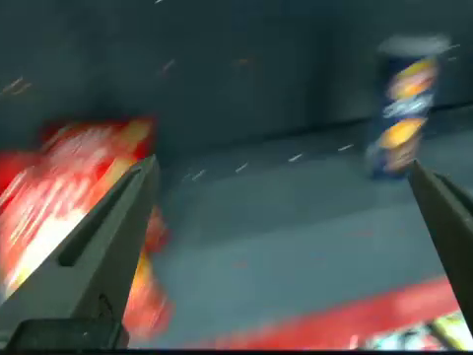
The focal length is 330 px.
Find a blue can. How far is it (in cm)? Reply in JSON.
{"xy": [408, 53], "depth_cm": 39.6}
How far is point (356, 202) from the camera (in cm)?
46.6
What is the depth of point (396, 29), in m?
0.51
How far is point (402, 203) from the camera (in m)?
0.46
